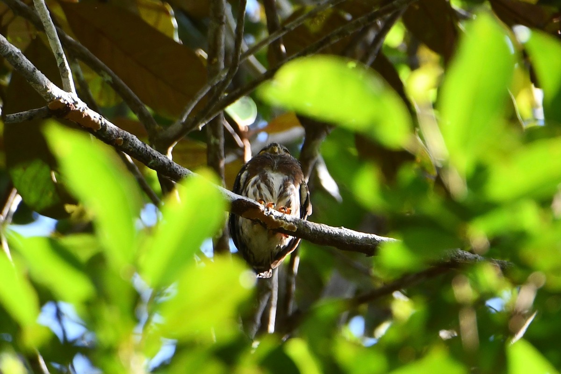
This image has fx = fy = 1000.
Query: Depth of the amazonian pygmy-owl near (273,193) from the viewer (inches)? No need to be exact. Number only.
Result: 33
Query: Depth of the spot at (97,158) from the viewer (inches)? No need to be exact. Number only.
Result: 15
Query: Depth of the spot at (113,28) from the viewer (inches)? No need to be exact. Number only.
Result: 27
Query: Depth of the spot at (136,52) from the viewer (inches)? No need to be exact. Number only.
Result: 27
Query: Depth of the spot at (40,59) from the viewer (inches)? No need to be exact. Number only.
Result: 26
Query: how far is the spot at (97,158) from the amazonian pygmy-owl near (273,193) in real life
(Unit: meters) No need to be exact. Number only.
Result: 0.46
